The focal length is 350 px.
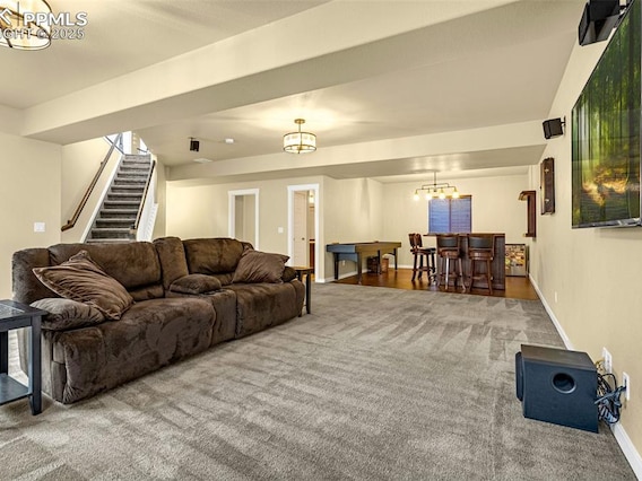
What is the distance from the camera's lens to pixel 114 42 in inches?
107

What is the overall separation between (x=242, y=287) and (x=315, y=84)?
2085 mm

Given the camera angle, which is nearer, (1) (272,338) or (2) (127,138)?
(1) (272,338)

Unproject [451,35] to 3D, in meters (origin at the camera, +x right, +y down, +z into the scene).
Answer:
(0.79, -1.25, 2.19)

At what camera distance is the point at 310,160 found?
21.1 ft

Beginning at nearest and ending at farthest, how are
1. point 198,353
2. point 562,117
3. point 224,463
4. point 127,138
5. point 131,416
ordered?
point 224,463, point 131,416, point 198,353, point 562,117, point 127,138

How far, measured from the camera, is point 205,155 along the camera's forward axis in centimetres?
680

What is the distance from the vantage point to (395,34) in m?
2.16

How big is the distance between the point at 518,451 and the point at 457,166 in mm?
5693

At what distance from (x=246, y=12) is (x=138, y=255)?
84.1 inches

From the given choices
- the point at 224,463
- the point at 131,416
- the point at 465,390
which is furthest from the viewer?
the point at 465,390

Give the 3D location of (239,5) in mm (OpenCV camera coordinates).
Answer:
(-545, -1557, 2324)

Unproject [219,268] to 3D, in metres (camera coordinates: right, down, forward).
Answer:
(-1.13, 0.31, 3.89)

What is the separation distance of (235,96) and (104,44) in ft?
3.51

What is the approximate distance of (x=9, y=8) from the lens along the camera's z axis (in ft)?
6.77

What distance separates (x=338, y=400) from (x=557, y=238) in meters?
3.13

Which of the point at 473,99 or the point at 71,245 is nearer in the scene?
the point at 71,245

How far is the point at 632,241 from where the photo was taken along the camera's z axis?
168 cm

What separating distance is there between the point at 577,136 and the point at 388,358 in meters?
2.06

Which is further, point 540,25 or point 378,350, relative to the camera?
point 378,350

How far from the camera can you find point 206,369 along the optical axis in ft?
8.56

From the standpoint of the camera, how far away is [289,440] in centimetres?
174

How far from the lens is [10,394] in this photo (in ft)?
6.35
